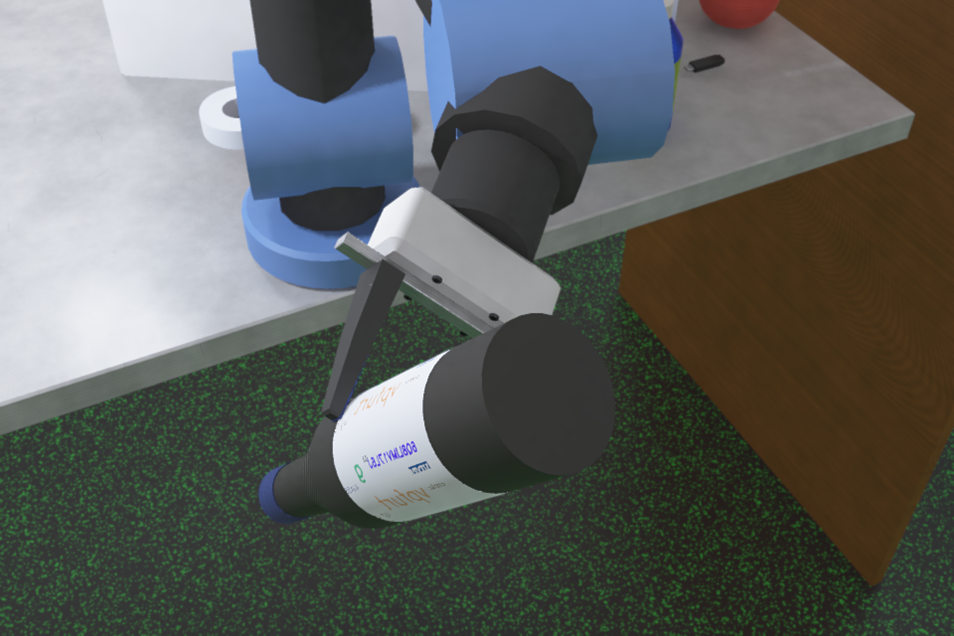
**What distance separates the bottle located at column 456, row 429 from the camera?**
Approx. 39.8 centimetres.

**At what distance from the camera does the plug located at column 705, row 64 appear?**
Approx. 104.8 centimetres.

**How much distance separates the camera from the spot at column 593, row 76?**
Approx. 56.4 centimetres.

**Please determine how far apart the plug located at column 705, row 64 and the bottle located at column 456, row 429 are.**
Approx. 74.2 centimetres.

**The spot at column 238, row 43 is how far from the camera?**
Approx. 100.7 centimetres.

